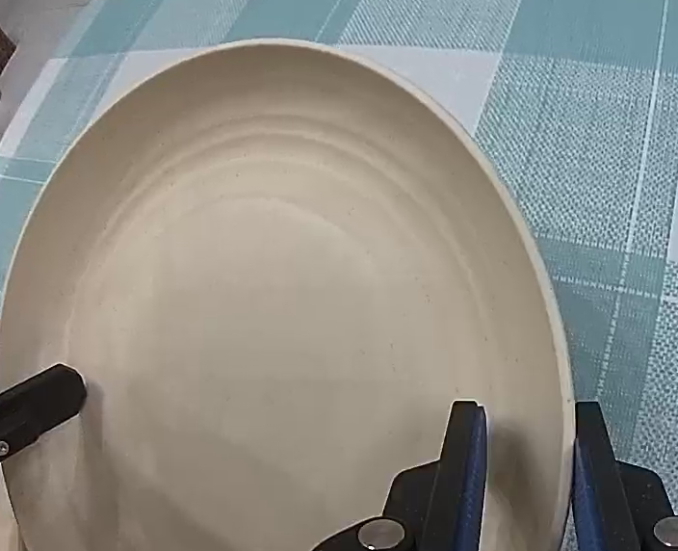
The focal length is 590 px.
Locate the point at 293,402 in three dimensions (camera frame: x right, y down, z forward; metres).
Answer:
(-0.013, 0.034, 0.159)

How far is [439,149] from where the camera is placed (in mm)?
133

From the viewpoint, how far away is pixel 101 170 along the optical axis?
19.0 centimetres

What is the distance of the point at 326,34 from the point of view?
0.258 meters

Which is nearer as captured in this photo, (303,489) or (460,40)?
(303,489)

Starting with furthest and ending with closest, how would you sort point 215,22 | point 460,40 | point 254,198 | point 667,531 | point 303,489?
point 215,22 > point 460,40 > point 254,198 > point 303,489 > point 667,531

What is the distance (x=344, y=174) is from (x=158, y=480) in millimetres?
111

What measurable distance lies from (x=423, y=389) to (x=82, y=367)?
12.9 centimetres

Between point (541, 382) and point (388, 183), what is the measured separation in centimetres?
6.5

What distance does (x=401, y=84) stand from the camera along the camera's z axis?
13.1 centimetres

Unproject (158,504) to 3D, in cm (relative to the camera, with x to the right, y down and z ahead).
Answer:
(-6.3, 7.1, 17.6)

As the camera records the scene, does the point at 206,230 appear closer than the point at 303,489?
No

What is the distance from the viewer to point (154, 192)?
0.193 metres

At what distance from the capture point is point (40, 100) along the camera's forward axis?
1.160 ft

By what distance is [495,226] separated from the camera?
12.6cm

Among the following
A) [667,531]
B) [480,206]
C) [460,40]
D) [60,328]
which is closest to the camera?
[667,531]

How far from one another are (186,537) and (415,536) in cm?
11.5

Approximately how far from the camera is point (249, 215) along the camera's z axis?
0.176m

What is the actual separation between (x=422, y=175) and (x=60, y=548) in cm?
17.3

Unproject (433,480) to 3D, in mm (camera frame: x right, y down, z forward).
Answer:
(15, 35, 96)

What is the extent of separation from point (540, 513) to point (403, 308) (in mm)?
61

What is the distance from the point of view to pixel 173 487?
0.571 ft

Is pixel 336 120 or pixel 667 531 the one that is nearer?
pixel 667 531
